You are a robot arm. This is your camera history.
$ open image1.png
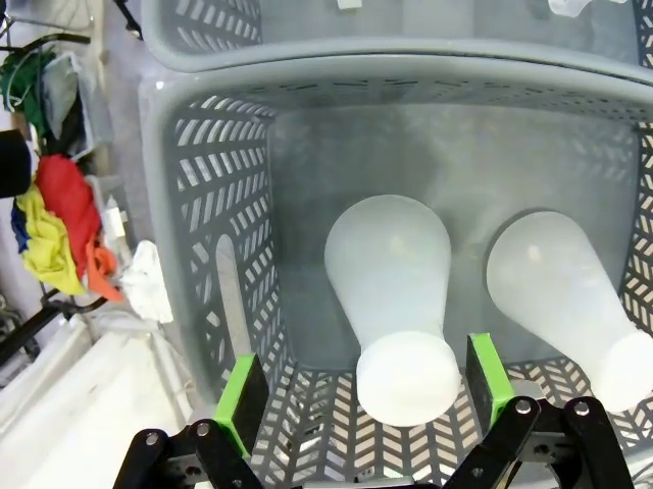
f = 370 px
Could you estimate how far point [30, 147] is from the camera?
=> 40.0 in.
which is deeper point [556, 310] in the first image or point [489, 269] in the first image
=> Point [489, 269] in the first image.
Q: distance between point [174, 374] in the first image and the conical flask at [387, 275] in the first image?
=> 61.2 in.
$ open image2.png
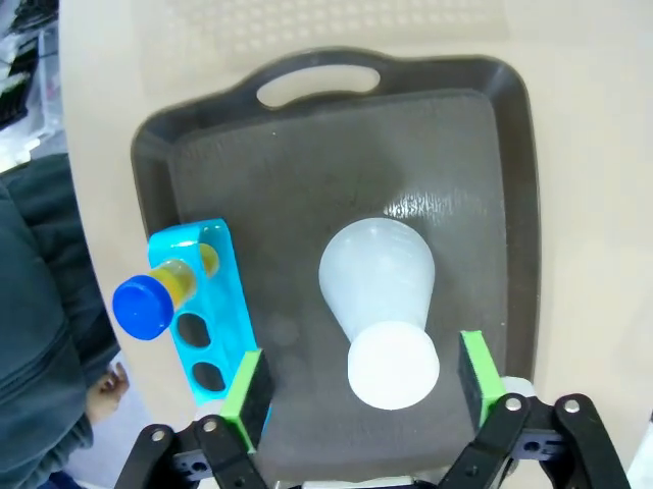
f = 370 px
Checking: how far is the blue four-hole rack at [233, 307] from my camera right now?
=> 10.4 in.
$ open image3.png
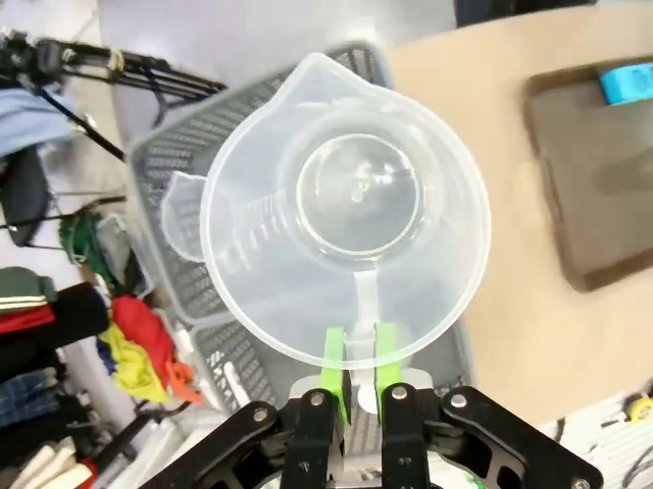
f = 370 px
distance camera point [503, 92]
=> 15.9 in.
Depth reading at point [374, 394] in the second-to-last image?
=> 5.7 in.
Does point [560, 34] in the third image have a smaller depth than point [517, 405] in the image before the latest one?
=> Nope.
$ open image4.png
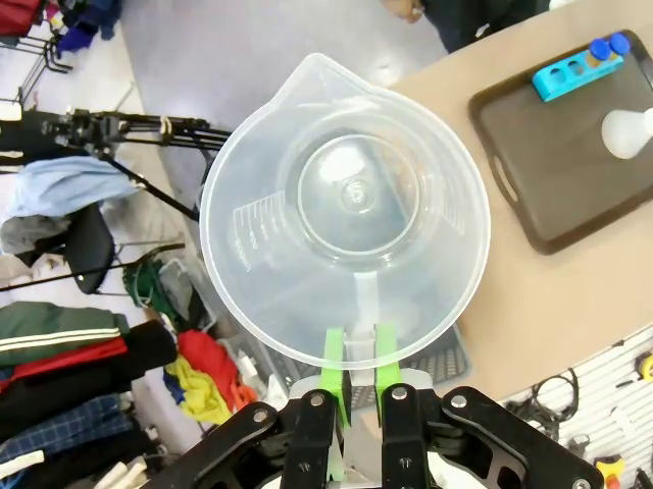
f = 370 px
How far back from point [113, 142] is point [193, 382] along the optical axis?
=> 27.4 in.
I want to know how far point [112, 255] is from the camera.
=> 61.7 in.
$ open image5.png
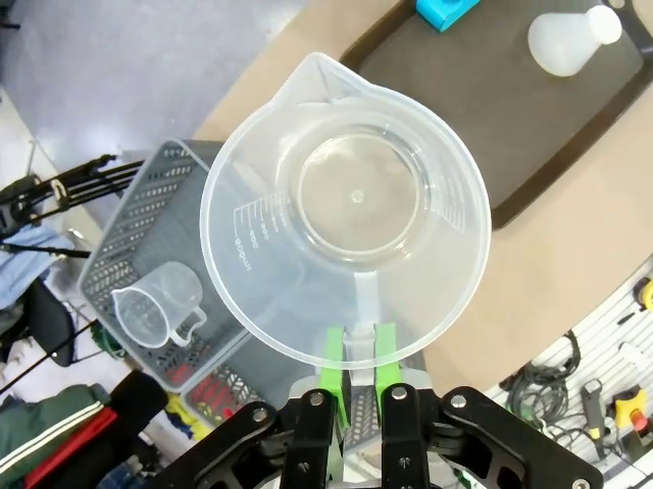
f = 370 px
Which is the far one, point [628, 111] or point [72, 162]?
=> Point [72, 162].
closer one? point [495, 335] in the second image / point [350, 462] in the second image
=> Point [495, 335] in the second image.
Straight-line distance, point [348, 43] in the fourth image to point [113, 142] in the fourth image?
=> 42.8 in.
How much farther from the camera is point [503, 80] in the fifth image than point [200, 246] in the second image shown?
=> 6.3 in.
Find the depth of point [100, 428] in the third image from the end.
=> 75.0 in.
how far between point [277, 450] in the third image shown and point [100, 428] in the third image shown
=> 102.0 in.
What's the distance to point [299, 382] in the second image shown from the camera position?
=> 12.1 in.
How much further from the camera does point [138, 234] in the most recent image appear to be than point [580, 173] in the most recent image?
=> 4.4 in.
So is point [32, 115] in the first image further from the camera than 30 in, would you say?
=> Yep.
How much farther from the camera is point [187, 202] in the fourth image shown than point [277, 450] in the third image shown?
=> 69.2 in.
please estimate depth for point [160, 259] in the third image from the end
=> 15.8 in.
